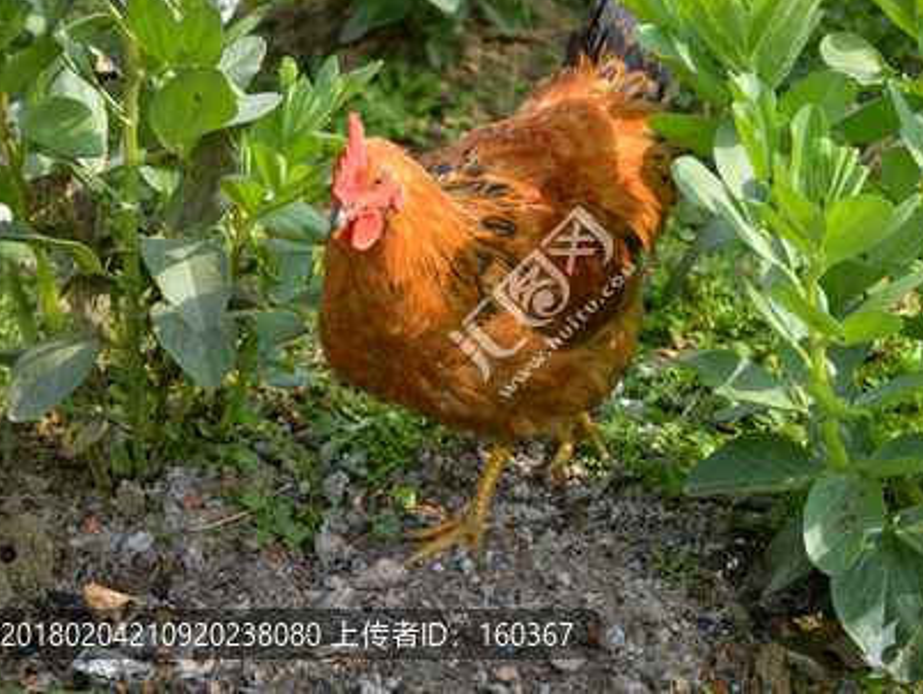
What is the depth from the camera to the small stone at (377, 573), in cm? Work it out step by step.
Opposite edges: (353, 585), (405, 568)
True size parallel to the image plane: about 16.3 cm
Size in the image = sqrt((405 - 353)^2 + (585 - 568)^2) = 55 px
Focal length: about 1020 px
Depth = focal length * true size / size in the image = 1020 * 16.3 / 55 = 302.3 cm
